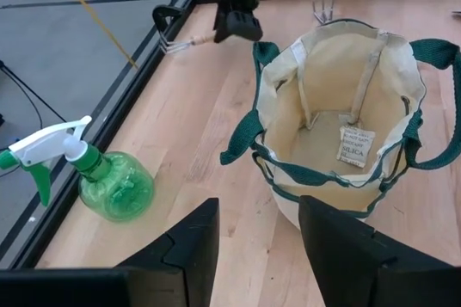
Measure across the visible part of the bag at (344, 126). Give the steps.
Real span ≈ 16.9 cm
Opposite edges: (252, 106), (459, 153)
Span in pixels = √((459 − 252)² + (153 − 106)²) = 212 px
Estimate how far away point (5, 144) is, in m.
1.898
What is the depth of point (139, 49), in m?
2.232
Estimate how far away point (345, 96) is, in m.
0.367
